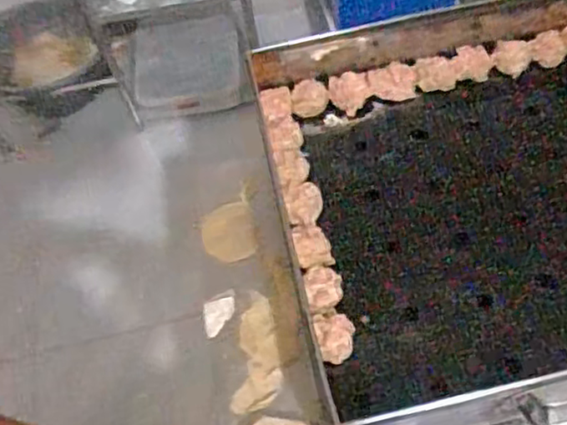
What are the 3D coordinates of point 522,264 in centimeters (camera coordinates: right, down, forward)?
(24.4, 5.3, 65.7)

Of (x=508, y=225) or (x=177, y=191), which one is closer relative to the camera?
(x=508, y=225)

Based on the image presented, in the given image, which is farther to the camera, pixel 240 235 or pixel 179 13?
pixel 179 13

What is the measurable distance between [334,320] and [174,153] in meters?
1.435

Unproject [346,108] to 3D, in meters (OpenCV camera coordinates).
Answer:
(0.071, -0.118, 0.732)

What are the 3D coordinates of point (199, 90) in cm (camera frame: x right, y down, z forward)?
(-24.0, -35.1, 189.0)

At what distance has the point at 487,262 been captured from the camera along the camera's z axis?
66.4 centimetres

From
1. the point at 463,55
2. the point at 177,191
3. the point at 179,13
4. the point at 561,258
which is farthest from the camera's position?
the point at 177,191

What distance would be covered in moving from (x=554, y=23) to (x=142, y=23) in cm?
129.5

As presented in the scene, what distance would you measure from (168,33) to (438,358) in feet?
4.853

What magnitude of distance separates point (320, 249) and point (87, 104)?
1.440 meters

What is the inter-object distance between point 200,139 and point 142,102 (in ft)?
0.655

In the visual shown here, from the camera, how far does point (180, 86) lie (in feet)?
6.113

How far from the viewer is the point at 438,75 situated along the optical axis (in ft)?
2.387

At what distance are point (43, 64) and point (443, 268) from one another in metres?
1.501

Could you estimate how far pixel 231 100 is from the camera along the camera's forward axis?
1866mm

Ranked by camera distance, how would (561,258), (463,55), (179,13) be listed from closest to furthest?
(561,258)
(463,55)
(179,13)

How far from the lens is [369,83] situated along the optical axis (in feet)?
2.406

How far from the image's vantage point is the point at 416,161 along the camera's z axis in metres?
0.713

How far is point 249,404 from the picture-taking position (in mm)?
665

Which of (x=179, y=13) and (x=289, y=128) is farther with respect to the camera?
(x=179, y=13)

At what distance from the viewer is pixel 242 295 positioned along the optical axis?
73.5cm

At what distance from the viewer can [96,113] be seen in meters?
1.890
